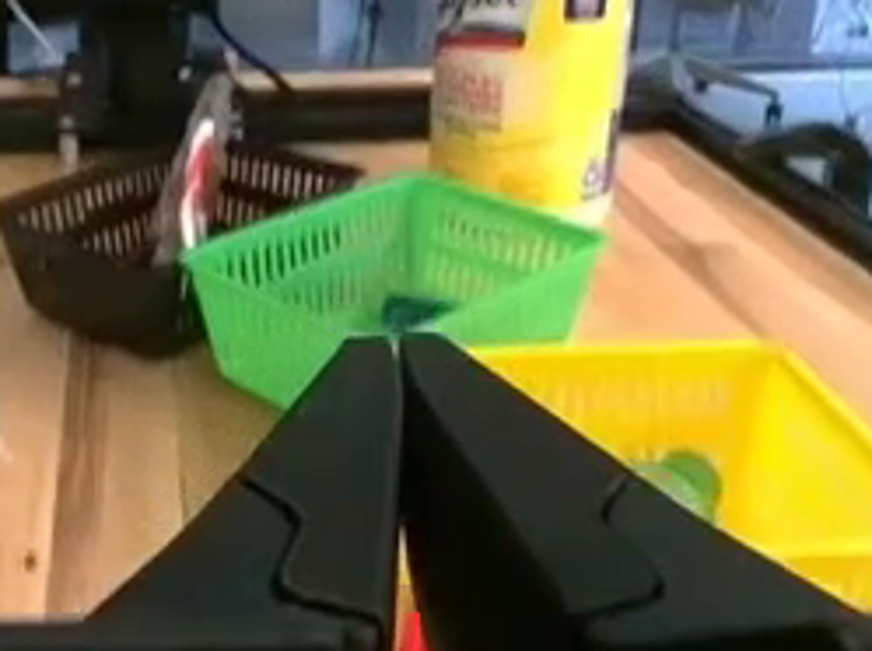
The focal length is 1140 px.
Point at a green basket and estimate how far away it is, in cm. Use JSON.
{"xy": [516, 295], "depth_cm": 45.0}
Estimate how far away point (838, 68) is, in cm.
395.3
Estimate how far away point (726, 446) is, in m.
0.403
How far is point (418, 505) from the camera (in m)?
0.088
